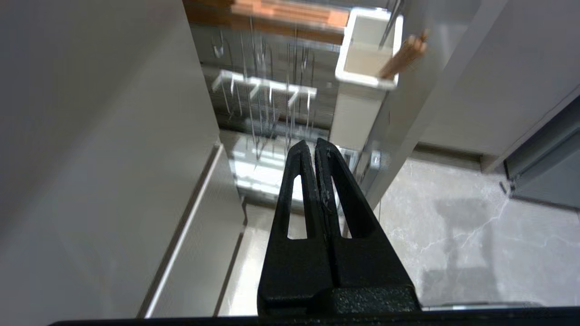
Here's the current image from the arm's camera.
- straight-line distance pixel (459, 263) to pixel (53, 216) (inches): 34.8
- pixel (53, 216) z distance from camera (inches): 8.6
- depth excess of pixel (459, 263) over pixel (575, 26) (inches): 9.8
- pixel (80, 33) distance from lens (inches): 8.1
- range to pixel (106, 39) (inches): 9.0
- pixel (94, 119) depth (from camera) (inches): 9.3
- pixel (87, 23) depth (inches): 8.2
